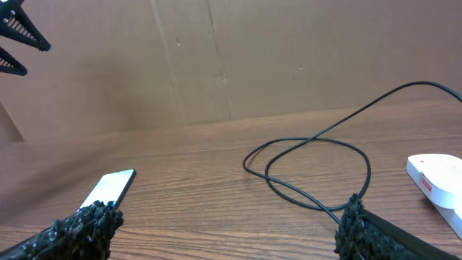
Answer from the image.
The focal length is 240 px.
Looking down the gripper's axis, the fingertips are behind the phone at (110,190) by 28.5 cm.
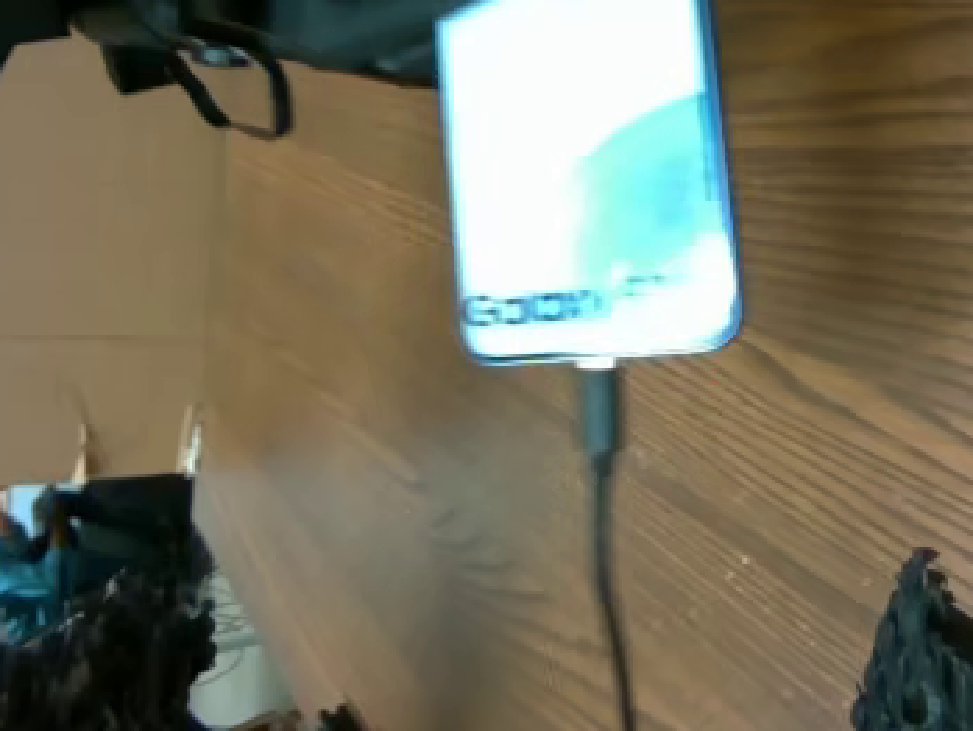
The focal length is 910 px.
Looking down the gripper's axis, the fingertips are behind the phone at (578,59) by 12.7 cm.
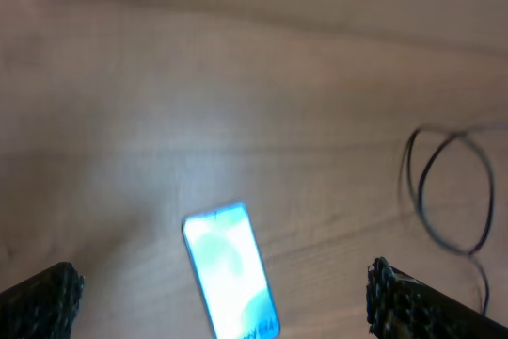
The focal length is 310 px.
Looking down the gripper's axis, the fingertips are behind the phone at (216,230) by 20.0 cm.
